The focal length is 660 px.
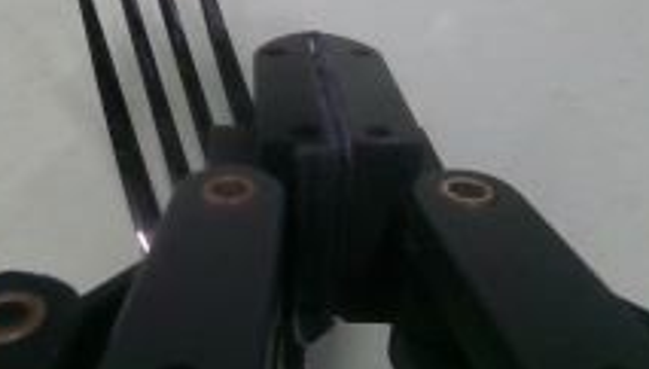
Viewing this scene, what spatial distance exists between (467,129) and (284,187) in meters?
0.046

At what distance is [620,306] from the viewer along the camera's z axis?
64mm

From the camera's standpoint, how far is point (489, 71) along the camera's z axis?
0.387 feet

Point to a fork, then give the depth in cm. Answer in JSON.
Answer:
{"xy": [144, 44], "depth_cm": 10.2}

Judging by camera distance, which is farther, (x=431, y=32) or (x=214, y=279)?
(x=431, y=32)

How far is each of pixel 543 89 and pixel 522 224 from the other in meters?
0.053

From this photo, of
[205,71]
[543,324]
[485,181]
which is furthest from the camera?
[205,71]

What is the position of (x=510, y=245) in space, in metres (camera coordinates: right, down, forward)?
(0.019, 0.006, 0.072)

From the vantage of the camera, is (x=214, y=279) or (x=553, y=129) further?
(x=553, y=129)

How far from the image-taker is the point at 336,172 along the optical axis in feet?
0.266

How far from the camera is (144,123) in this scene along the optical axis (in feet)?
0.335

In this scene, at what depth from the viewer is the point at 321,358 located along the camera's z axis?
105mm

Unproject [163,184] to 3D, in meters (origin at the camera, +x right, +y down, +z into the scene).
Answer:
(-0.026, 0.000, 0.103)

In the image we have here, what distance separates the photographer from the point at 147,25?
10.4 cm

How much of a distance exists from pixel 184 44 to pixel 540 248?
0.063 meters

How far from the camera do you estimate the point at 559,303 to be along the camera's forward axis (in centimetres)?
6.4

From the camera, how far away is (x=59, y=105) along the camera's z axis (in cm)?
9.9
